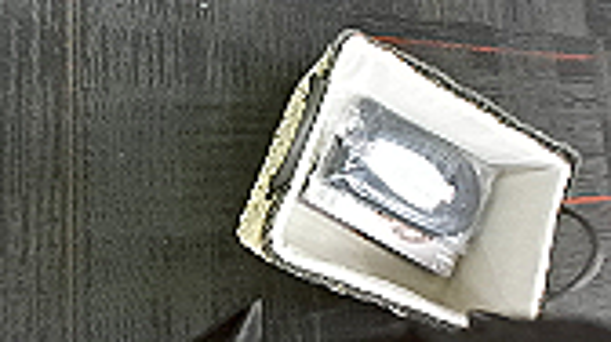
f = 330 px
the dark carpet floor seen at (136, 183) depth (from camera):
0.451 m
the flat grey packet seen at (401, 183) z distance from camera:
0.493 m
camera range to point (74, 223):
0.425 m
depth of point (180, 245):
0.461 m
